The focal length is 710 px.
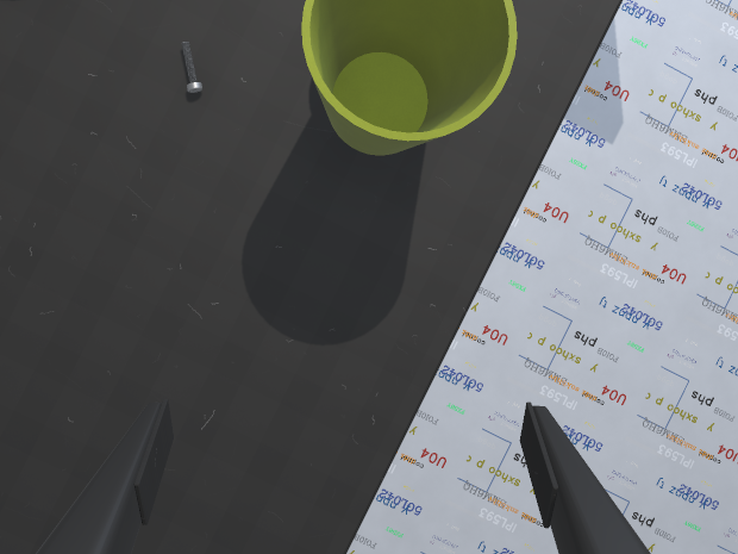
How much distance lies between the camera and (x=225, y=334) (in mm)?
370

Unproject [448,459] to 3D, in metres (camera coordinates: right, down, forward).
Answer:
(0.123, 0.284, 1.117)

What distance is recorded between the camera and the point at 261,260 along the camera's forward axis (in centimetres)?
37.1

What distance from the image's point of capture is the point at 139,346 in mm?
366

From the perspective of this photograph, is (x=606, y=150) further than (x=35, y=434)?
Yes

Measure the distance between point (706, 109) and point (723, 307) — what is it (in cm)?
31.7

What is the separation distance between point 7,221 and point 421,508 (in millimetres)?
890

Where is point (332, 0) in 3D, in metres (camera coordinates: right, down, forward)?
(-0.015, -0.110, 0.285)

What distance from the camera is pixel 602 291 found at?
113.5 centimetres

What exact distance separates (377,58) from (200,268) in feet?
0.467

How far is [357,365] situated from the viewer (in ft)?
1.234

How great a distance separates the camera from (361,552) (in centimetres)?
110.8

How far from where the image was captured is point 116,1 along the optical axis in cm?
36.2

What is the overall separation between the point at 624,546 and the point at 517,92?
31.2cm

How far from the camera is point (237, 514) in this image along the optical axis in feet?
1.220

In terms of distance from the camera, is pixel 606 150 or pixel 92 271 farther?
pixel 606 150
